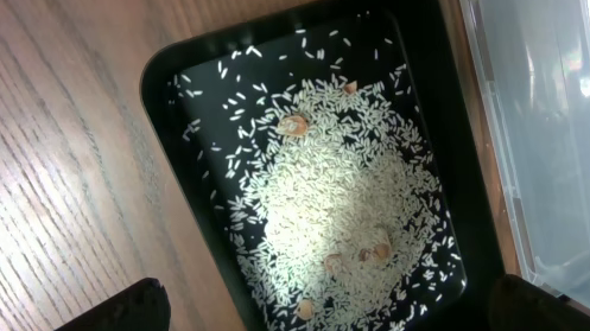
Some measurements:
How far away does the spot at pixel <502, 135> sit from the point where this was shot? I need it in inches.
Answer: 12.2 in
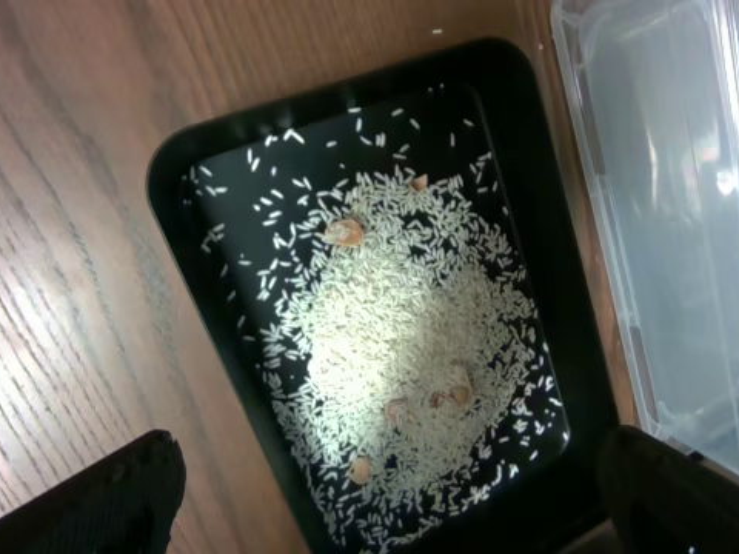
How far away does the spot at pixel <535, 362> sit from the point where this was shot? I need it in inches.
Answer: 12.4 in
